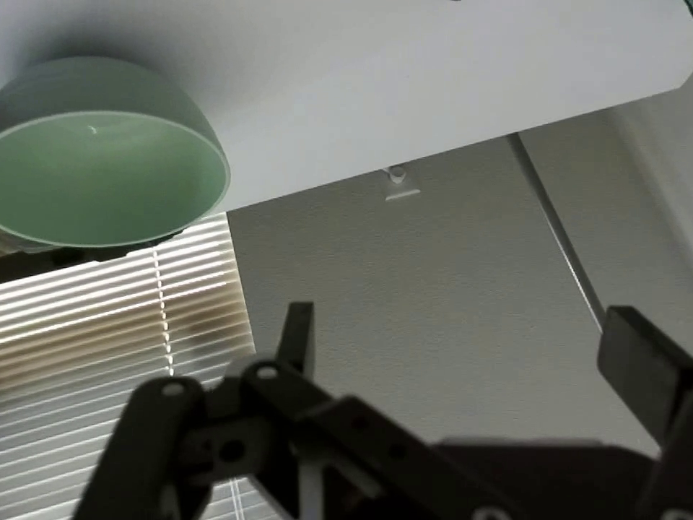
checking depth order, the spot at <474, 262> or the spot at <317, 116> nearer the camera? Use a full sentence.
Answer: Checking the spot at <474, 262> against the spot at <317, 116>, the one with less depth is the spot at <317, 116>.
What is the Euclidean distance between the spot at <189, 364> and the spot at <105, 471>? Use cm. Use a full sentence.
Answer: As the crow flies, the spot at <189, 364> to the spot at <105, 471> is 98.0 cm.
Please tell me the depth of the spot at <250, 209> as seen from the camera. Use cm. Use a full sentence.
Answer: From the viewpoint of this photo, the spot at <250, 209> is 104.4 cm away.
